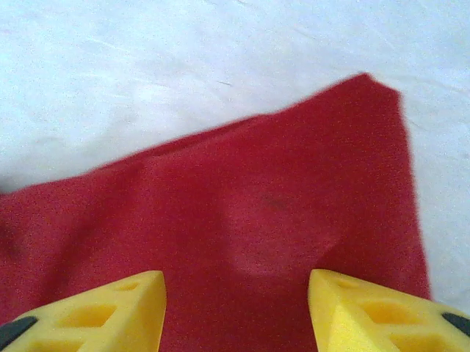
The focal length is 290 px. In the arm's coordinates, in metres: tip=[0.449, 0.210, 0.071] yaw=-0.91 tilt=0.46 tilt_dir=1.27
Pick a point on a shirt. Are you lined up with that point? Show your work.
Shirt: pixel (279, 198)
Where the gripper would land: (255, 253)
Gap right in the image: about 0.009 m
Gap up in the image: about 0.023 m
Image right, in the arm's axes = (cos(yaw), sin(yaw)) = (cos(-0.91), sin(-0.91)) = (0.614, -0.790)
Image up, in the arm's axes = (-sin(yaw), cos(yaw)) = (0.790, 0.614)
Move = gap right * image right + gap up * image up = 0.009 * (0.614, -0.790) + 0.023 * (0.790, 0.614) = (0.024, 0.007) m
Goal = tip + move = (0.449, 0.210) + (0.024, 0.007) = (0.473, 0.217) m
Distance to move = sqrt(0.024^2 + 0.007^2) = 0.025 m
Lined up (within 0.02 m)? 0.025 >= 0.02, so no
